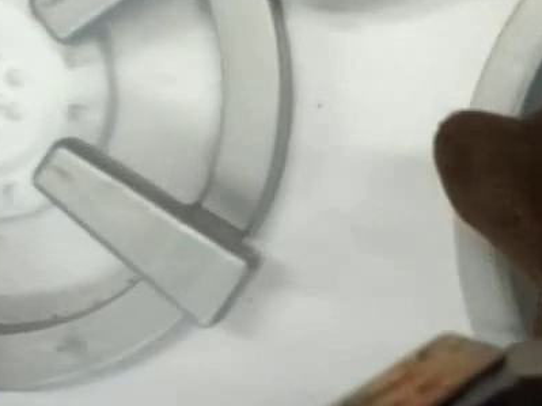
The distance from the camera to point x=247, y=253 comes out to twenty-two centimetres.
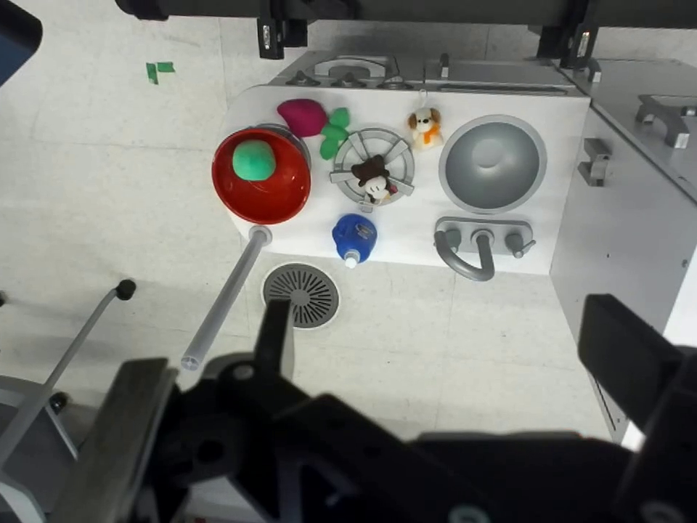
The distance from the camera to the stove burner at x=398, y=152 comes out to eighty-five centimetres.
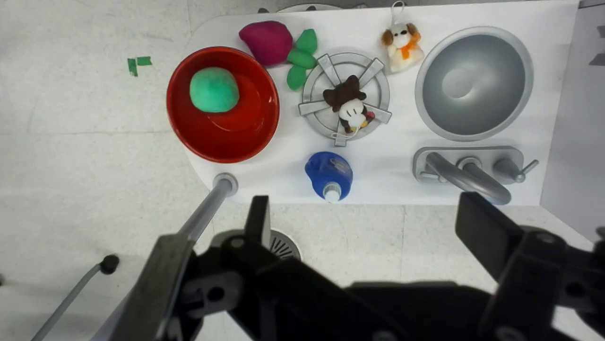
The distance from the camera to the red bowl at x=255, y=128 comes out to fifty-four centimetres.
